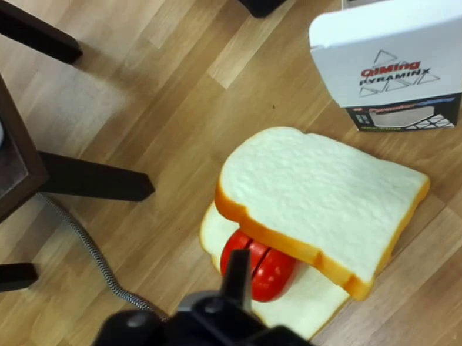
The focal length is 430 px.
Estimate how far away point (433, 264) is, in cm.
32.0
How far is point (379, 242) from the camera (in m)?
0.292
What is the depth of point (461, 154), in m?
0.316
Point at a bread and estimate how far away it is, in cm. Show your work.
Position in the image: (352, 215)
Opposite edges: (282, 251), (345, 145)
Size in pixels = √((345 - 282)² + (251 - 145)²) = 123 px
Physical size ≈ 9.3 cm
Distance = focal length × physical size / size in pixels = 430 × 9.3 / 123 = 32.5 cm
